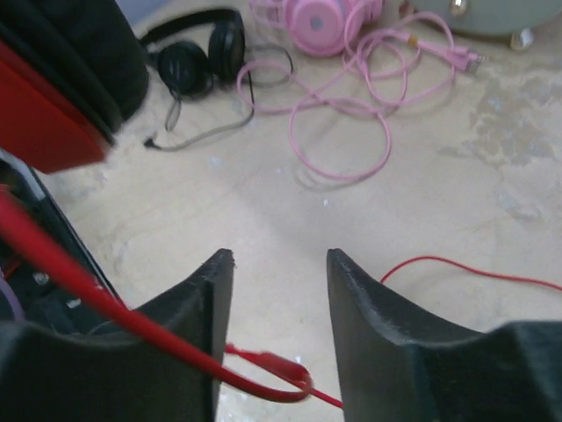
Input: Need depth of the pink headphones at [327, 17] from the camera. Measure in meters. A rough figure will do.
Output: Somewhere near 0.47 m.
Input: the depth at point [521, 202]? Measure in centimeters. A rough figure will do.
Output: Estimated at 38 cm.
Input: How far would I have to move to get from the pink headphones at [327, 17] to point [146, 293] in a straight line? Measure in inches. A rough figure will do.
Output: My estimate is 15 in.
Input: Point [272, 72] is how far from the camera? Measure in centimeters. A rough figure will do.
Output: I'd say 53 cm.
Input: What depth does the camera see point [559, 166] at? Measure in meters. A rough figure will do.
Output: 0.39 m, roughly.
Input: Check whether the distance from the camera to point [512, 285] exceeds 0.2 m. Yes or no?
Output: yes
